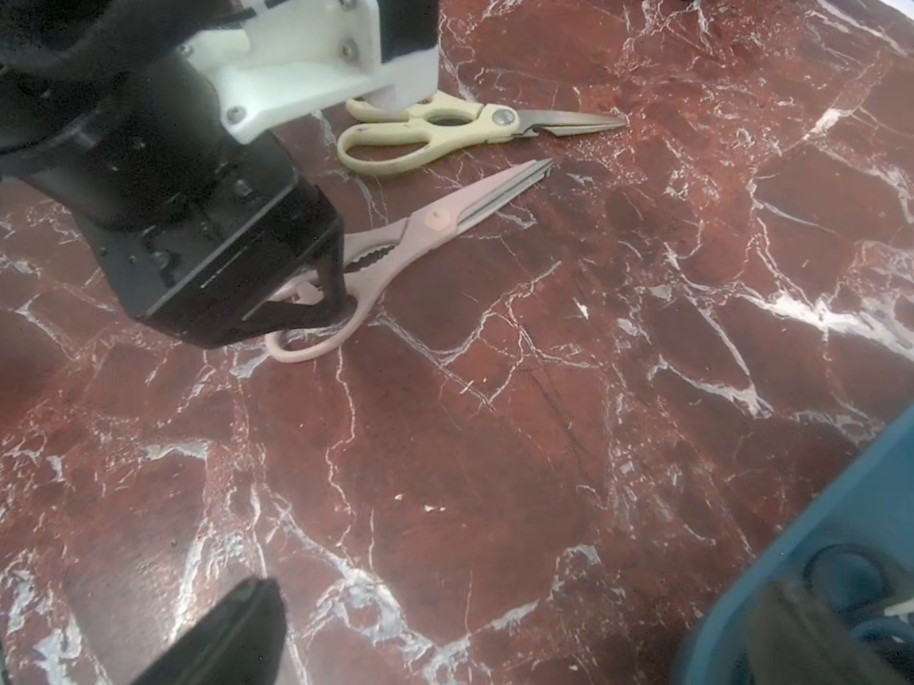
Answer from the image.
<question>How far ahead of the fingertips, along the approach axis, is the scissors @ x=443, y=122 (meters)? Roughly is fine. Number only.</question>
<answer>0.32</answer>
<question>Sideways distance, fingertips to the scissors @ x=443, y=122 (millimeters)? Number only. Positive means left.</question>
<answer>+52</answer>
